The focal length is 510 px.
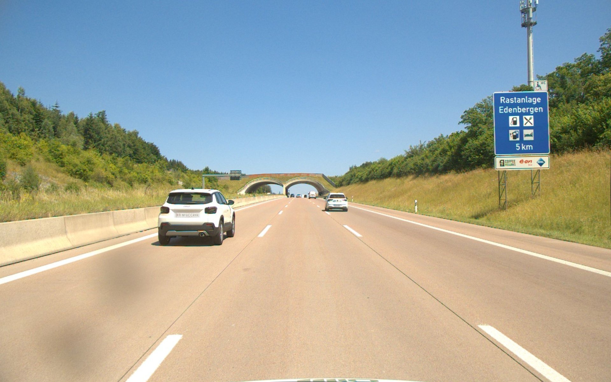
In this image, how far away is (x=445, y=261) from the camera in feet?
37.8

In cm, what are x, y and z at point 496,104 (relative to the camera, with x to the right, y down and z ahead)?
(1121, -476, 3089)

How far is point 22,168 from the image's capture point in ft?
236

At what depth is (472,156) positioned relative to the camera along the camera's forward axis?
178ft

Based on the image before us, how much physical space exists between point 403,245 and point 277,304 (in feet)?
27.5

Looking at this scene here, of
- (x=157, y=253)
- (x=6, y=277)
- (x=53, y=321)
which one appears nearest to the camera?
(x=53, y=321)

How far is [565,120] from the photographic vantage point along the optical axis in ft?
125

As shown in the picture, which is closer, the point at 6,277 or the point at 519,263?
the point at 6,277

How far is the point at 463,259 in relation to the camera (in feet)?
39.0

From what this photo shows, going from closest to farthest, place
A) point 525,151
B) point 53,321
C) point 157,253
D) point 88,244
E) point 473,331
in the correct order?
1. point 473,331
2. point 53,321
3. point 157,253
4. point 88,244
5. point 525,151

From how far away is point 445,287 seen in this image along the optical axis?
8.39 meters

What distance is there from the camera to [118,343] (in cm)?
517

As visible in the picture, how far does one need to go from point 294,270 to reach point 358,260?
2069 mm

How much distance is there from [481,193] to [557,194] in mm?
10894

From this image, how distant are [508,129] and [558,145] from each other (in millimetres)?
9192

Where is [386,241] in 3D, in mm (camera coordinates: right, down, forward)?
(2391, 1599, 16121)

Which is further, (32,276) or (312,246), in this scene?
(312,246)

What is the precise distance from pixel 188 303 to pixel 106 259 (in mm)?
5186

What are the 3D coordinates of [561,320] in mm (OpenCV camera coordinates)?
(3069, 1542, 6275)

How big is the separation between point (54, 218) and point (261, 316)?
8.95 meters

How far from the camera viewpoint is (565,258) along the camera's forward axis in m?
12.2

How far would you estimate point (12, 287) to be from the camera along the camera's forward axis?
26.7 feet
